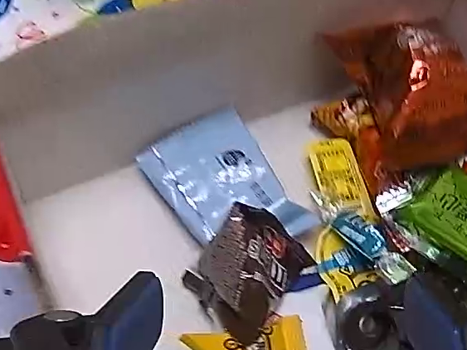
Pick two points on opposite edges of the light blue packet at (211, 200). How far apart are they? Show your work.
Real size: about 5.6 cm
Edges: (180, 223), (267, 160)
Size in the image = sqrt((267 - 180)^2 + (223 - 160)^2) = 107 px
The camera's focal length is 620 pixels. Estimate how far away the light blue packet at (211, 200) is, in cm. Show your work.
Depth = focal length * real size / size in the image = 620 * 5.6 / 107 = 32.4 cm
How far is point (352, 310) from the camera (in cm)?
29.0
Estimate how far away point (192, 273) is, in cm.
30.5
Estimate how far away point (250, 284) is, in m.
0.268
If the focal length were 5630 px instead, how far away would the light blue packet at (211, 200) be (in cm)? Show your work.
Depth = focal length * real size / size in the image = 5630 * 5.6 / 107 = 294.7 cm
